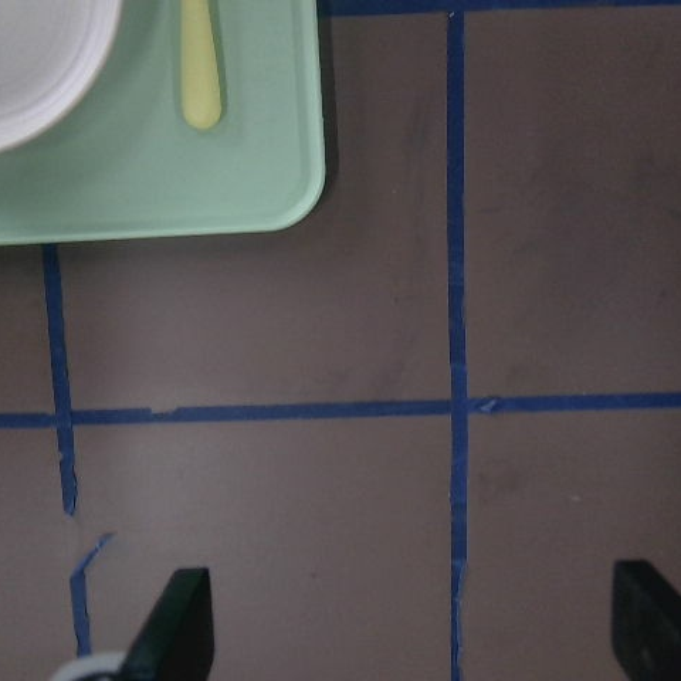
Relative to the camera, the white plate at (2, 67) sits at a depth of 376 millimeters.
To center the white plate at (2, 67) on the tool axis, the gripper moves 219 millimeters to the left and 192 millimeters up.
